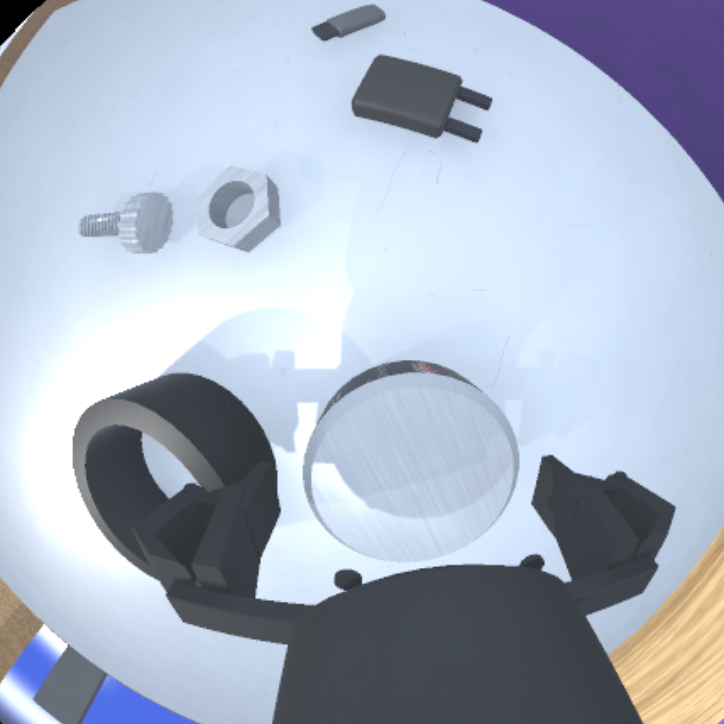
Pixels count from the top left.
What is the depth value of pixel 713,208 in cm?
Answer:
roughly 10.8 cm
What's the camera's distance to the plug at 349,26 in cm?
Answer:
roughly 10.3 cm
camera to the charger at 415,98 distance pls
Answer in cm.
Answer:
roughly 10.5 cm
please estimate depth for the nut at 222,200
Answer in cm.
Answer:
roughly 12.1 cm
Check whether the distance from the camera to the bolt at 136,224 is below 20 cm.
Answer:
yes
depth of the can at 410,462
Answer in cm.
Answer:
roughly 10.8 cm
